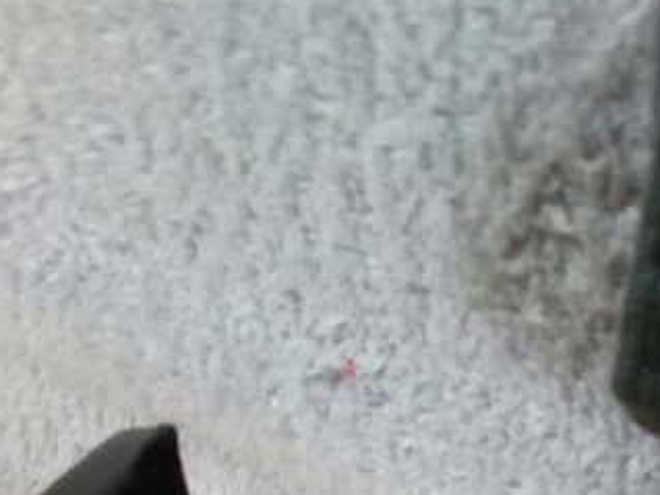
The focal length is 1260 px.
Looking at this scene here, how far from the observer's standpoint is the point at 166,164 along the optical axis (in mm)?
203

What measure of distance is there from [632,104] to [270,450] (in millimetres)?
89

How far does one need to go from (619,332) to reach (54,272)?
0.114 m

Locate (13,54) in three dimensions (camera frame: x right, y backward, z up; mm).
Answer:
(-53, -221, 33)

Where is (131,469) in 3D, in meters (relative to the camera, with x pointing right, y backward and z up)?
(-0.016, -0.104, -0.018)

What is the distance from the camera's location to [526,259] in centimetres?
16.1

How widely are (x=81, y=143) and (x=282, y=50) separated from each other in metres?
0.050

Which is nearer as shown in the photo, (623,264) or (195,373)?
(623,264)

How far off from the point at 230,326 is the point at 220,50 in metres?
0.044

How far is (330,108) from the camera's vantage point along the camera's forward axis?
0.177m

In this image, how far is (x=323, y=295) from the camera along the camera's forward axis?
0.615 feet

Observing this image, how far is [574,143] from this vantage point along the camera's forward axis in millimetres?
152

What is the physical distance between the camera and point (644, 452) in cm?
15.7

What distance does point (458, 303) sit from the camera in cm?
17.1

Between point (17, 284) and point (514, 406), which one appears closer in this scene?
point (514, 406)

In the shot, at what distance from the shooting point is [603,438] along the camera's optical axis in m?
0.160

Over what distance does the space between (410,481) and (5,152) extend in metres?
0.097

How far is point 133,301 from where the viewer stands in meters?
0.218

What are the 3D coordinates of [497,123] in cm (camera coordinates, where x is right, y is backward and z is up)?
(2.1, -15.9, 1.6)

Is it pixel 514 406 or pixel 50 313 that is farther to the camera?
pixel 50 313

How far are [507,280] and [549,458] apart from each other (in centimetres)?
2.5
